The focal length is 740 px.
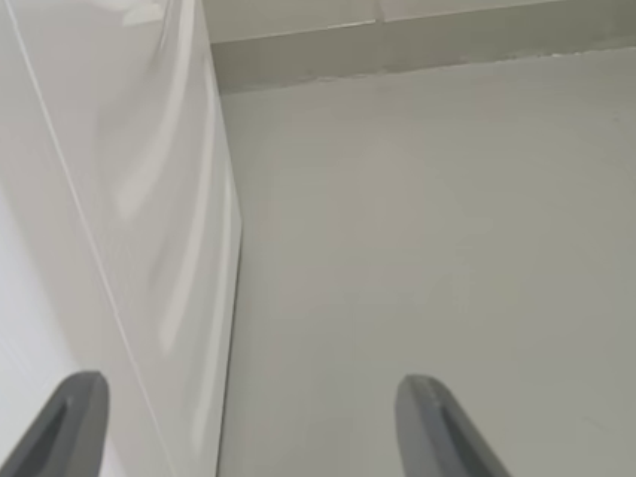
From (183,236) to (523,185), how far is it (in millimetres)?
403

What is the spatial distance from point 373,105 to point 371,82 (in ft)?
0.199

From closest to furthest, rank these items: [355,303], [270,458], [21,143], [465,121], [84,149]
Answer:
[21,143] < [84,149] < [270,458] < [355,303] < [465,121]

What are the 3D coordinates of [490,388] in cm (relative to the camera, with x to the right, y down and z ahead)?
(12.2, 10.9, 53.9)

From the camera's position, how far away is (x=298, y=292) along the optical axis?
0.641m

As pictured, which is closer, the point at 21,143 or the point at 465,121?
the point at 21,143

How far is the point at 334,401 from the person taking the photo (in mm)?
541

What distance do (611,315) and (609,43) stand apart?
1.528 ft

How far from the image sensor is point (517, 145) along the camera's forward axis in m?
0.786

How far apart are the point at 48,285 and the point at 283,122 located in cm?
65.5

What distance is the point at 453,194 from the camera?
2.397ft

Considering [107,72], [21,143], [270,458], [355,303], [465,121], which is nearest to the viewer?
[21,143]

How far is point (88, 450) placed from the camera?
85 mm

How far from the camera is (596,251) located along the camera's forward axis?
64.6 centimetres

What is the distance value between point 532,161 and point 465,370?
11.33 inches

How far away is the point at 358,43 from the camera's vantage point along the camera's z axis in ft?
2.992

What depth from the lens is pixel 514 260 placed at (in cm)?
64.7

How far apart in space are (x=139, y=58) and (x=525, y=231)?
1.369ft

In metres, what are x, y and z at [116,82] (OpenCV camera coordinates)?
(-0.092, -0.071, 0.329)

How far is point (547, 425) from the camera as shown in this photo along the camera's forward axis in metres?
0.509

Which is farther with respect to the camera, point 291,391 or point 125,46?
point 291,391

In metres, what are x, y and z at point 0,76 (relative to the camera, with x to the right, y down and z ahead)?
(-0.096, -0.049, 0.212)
